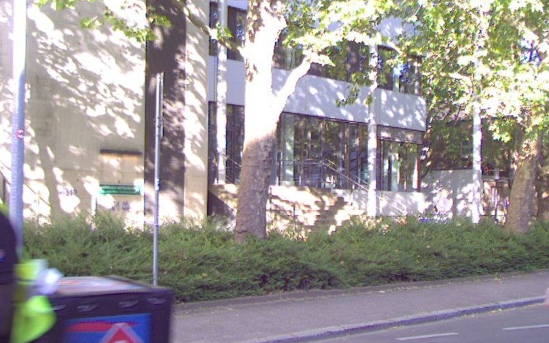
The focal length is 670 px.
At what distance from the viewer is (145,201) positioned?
18448 mm

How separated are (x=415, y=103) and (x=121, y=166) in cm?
2037

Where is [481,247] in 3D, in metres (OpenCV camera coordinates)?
(4.73, 1.68, 15.52)

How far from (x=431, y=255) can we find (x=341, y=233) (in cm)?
196

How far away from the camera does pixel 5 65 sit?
16417 mm

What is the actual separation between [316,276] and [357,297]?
0.78m

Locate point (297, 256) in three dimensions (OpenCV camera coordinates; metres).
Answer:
(0.40, 1.39, 11.37)

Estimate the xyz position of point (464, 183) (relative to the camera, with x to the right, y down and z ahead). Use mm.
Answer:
(12180, 730, 43699)

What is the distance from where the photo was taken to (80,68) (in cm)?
1730

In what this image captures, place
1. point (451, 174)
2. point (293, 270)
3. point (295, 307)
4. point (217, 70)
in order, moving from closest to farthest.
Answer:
point (295, 307)
point (293, 270)
point (217, 70)
point (451, 174)

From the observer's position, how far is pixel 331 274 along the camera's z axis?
1190cm

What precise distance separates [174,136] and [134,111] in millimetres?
1445

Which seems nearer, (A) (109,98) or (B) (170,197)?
(A) (109,98)

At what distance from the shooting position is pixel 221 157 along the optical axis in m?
21.5

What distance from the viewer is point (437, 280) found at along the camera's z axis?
45.0 feet

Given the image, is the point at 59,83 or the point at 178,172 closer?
the point at 59,83

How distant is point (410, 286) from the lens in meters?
12.9

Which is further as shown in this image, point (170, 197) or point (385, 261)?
point (170, 197)

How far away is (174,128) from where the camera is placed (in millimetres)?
19226

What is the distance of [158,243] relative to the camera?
30.4 feet

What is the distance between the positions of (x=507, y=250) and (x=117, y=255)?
971 centimetres

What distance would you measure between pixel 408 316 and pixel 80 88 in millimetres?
10956

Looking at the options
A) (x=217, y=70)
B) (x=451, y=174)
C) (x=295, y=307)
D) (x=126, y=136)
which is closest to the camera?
(x=295, y=307)
